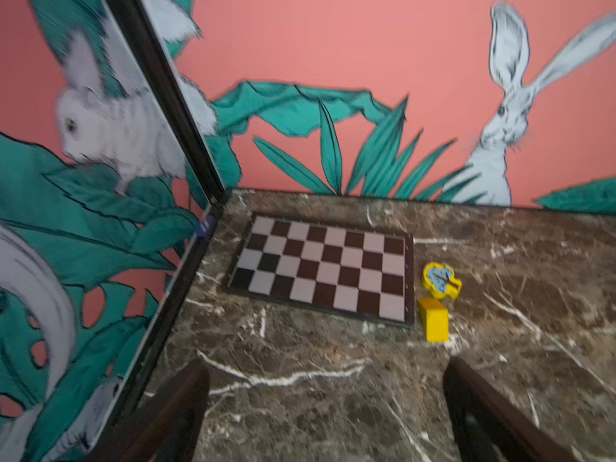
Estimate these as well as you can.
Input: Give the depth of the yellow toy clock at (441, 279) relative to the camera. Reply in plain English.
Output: Roughly 38.7 centimetres from the viewpoint.
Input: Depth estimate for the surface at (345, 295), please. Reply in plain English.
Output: About 37.3 centimetres from the camera.
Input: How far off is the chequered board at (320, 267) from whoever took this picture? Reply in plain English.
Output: Around 40.1 centimetres.
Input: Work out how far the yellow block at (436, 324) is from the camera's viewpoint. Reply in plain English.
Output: Maybe 34.7 centimetres.
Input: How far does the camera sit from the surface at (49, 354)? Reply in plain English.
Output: 30.0 centimetres or so.
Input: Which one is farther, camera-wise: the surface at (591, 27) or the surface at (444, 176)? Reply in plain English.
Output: My answer is the surface at (444, 176).
